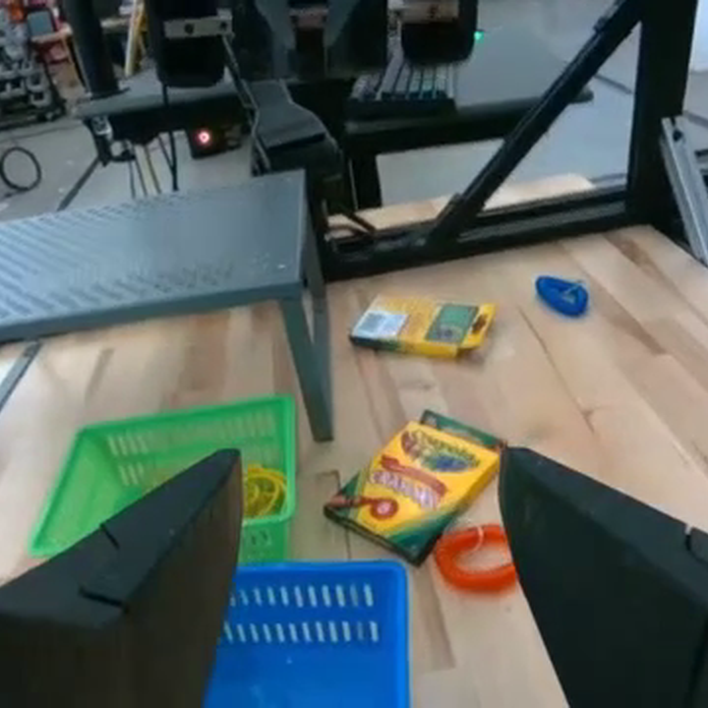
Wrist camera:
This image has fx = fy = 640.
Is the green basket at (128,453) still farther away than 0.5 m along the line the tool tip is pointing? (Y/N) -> N
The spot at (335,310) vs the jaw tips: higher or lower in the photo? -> higher
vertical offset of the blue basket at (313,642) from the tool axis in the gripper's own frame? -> down: 0.20 m
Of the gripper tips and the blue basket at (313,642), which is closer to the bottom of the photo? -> the blue basket at (313,642)
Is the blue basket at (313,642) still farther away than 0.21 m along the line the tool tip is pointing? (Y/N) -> N
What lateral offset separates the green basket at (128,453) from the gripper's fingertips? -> left: 0.14 m
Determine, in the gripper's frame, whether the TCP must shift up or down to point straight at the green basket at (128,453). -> down
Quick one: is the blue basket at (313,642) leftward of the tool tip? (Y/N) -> Y
